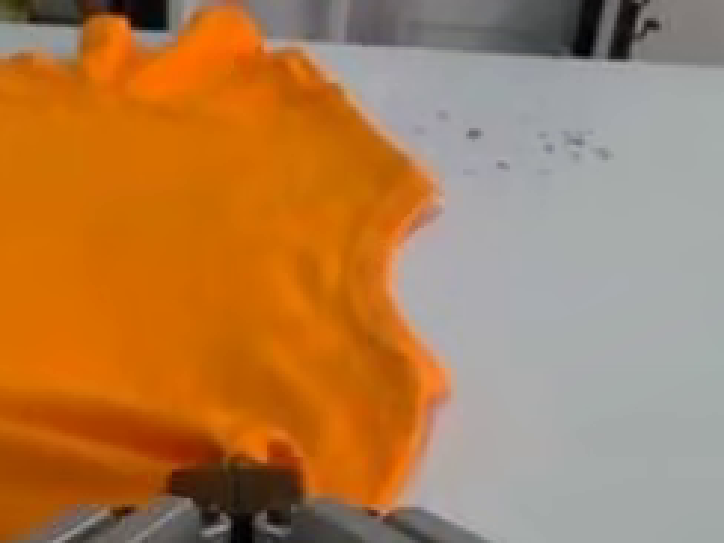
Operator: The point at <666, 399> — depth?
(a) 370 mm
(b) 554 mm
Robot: a
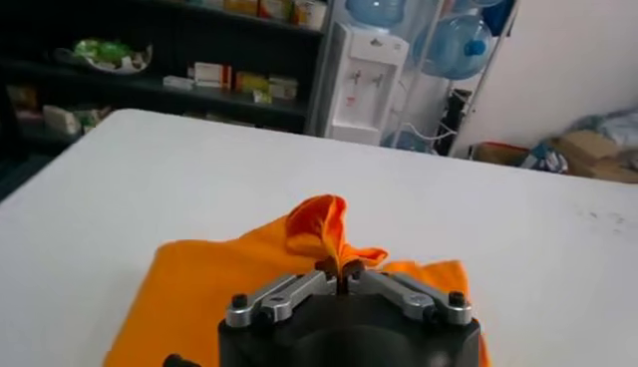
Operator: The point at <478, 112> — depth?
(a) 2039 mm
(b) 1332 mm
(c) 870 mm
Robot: a
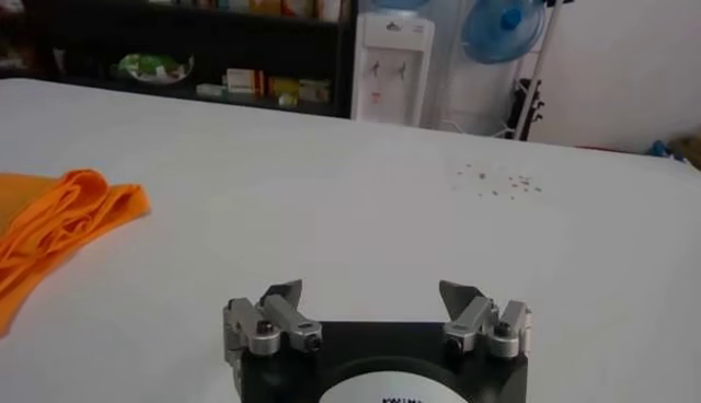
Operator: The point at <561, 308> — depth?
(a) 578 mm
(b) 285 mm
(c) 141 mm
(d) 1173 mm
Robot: b
